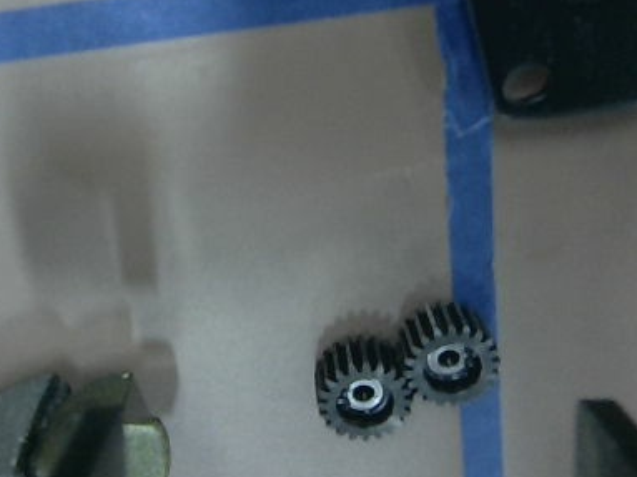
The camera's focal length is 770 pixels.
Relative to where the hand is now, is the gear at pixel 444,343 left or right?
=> Right.
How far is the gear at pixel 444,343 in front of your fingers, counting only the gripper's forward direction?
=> 1.0 centimeters.
